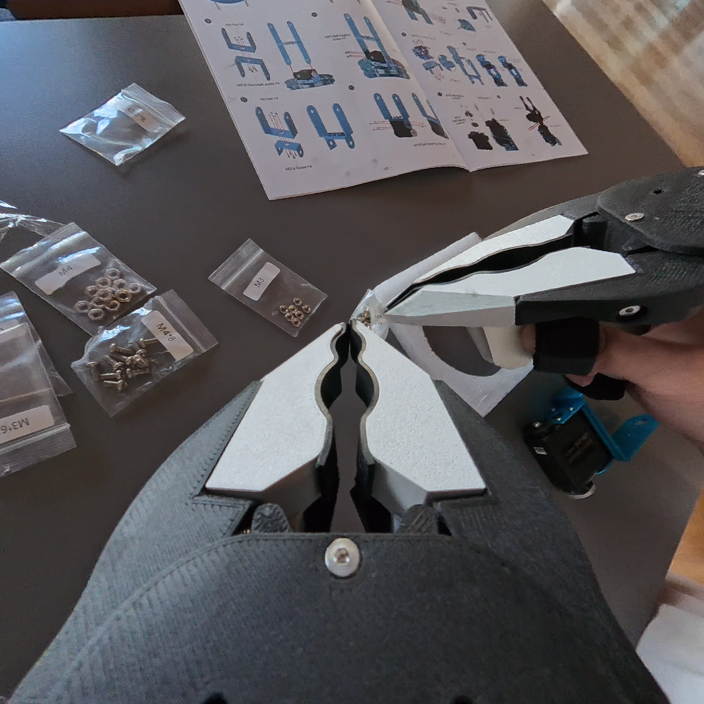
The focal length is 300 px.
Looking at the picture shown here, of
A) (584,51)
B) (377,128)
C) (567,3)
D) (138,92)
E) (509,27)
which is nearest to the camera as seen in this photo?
(138,92)

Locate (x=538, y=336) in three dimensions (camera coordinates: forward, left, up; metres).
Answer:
(0.137, -0.086, 0.007)

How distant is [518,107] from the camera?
35.7 centimetres

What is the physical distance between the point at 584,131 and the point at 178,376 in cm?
55.3

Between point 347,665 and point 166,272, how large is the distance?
200mm

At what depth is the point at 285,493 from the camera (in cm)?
6.7

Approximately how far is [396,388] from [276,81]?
0.297m

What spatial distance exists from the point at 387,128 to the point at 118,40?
0.210m

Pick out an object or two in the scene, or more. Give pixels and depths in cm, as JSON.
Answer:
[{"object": "nut bag", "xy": [266, 285], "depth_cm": 19.5}, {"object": "dark table", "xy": [114, 190], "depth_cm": 18.4}, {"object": "booklet", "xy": [362, 95], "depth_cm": 26.5}]

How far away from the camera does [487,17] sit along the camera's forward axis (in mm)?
402

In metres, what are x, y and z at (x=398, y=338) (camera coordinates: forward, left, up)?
(0.210, -0.033, 0.009)

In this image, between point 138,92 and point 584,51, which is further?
point 584,51

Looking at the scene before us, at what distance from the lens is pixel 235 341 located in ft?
0.588

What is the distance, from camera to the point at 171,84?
0.220 m

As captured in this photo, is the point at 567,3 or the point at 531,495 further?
the point at 567,3

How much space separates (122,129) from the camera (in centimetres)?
19.6

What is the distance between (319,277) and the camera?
0.209 meters

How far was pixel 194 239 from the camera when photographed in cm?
19.0
